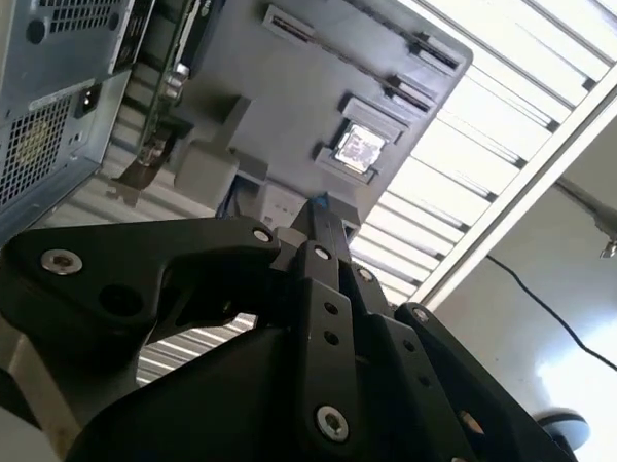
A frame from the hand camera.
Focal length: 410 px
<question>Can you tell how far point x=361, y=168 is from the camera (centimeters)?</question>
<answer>About 35.4 centimeters from the camera.</answer>
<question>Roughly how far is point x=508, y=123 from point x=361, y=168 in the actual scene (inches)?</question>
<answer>Approximately 5.3 inches.</answer>
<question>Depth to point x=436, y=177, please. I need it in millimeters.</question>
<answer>Approximately 379 millimeters.</answer>
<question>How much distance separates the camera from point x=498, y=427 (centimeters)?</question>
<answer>I'd say 8.4 centimeters.</answer>
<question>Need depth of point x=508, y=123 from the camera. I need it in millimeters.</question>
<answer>About 354 millimeters.</answer>
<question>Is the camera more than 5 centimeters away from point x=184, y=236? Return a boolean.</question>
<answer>true</answer>
